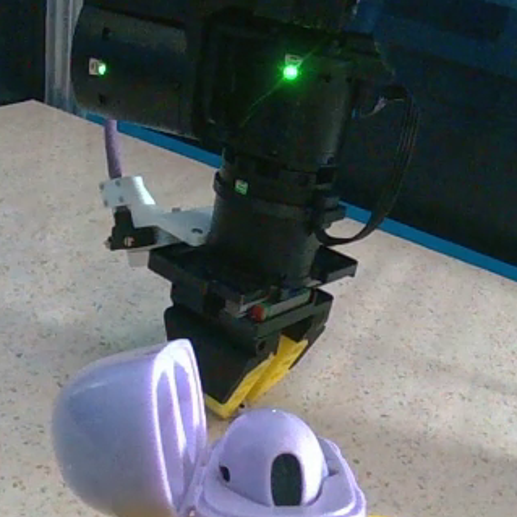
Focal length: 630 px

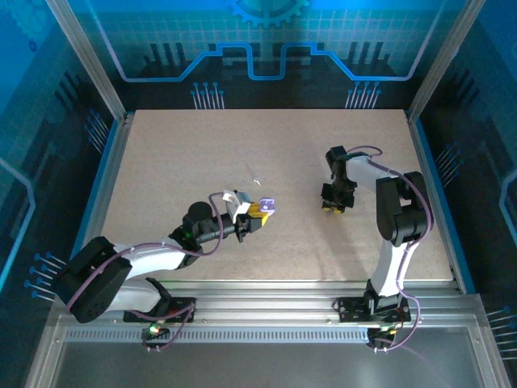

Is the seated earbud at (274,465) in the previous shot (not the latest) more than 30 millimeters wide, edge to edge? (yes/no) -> no
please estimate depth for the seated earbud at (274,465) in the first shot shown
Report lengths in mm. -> 70 millimeters
